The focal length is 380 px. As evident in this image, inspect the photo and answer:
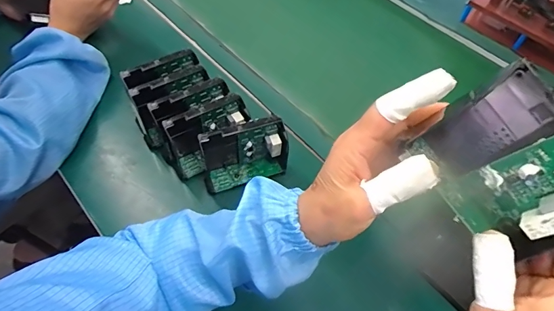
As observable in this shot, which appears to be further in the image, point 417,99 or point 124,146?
point 124,146

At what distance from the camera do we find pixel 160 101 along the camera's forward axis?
1.599 feet

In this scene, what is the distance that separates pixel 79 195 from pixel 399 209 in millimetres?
415

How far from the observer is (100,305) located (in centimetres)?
27.3

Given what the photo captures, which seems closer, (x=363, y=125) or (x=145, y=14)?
(x=363, y=125)

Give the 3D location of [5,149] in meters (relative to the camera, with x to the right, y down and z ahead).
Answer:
(-0.330, -0.007, 0.457)

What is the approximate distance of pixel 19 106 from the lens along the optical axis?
1.550 ft

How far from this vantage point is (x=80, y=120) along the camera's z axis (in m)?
0.545

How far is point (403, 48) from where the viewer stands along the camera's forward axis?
1.438 metres

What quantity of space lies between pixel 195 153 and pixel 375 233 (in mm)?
267

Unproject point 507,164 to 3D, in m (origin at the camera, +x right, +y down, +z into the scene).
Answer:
(0.156, 0.006, 0.255)

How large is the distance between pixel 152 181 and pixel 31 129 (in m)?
0.162

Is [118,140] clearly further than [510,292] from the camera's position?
Yes

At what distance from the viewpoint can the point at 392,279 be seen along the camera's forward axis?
430mm

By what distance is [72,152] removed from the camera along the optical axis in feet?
1.746

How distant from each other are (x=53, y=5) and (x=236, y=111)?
13.30 inches

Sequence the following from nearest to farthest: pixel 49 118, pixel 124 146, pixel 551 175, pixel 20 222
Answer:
pixel 551 175
pixel 49 118
pixel 124 146
pixel 20 222

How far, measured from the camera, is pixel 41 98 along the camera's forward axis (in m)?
0.489

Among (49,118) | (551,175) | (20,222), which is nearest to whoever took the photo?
(551,175)

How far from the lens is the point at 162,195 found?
525 millimetres

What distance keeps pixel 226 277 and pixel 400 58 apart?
4.400 ft

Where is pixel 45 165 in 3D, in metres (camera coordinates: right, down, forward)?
(-0.305, 0.013, 0.497)

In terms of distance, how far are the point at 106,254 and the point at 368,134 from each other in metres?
0.244
